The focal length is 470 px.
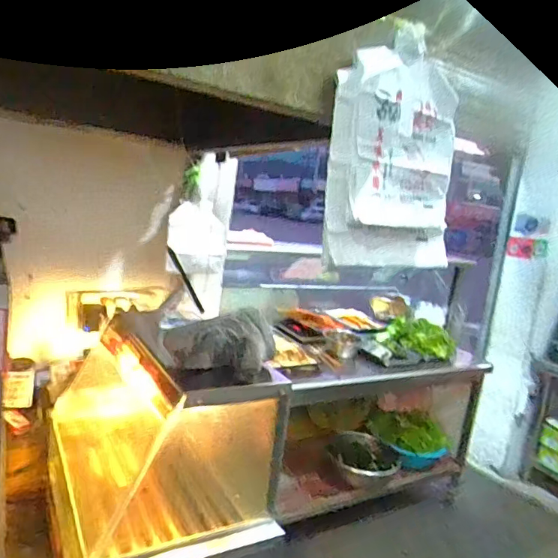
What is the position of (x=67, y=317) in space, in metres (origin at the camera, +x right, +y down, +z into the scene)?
(-0.679, 0.124, 1.518)

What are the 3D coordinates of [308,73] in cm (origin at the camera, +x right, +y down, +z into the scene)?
(4.0, -27.6, 63.6)

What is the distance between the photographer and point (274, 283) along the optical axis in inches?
104.37

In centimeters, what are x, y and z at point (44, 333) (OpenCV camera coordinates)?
(-73.8, 17.1, 148.6)

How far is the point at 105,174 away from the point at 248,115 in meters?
0.513

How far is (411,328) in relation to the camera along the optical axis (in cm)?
253.8

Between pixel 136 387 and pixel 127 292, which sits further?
pixel 127 292

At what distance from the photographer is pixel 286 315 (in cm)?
272.4

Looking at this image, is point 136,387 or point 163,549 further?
point 136,387

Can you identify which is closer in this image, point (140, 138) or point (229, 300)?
point (140, 138)

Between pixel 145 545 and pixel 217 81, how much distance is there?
75.6 centimetres

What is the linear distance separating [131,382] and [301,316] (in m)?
1.587

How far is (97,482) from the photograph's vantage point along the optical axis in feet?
2.985

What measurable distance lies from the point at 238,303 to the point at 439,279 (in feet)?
3.877

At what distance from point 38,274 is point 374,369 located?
1555mm

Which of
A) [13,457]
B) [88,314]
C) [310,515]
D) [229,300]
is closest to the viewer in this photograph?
[13,457]

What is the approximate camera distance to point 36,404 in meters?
1.299

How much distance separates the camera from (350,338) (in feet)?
7.684

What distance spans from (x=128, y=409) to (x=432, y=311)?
204.6 cm

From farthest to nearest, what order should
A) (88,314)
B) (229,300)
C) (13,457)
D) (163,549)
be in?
(229,300)
(88,314)
(13,457)
(163,549)

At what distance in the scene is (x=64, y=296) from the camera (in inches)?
59.26

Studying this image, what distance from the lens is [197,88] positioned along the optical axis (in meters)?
0.645

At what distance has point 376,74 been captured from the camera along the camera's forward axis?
0.647 meters
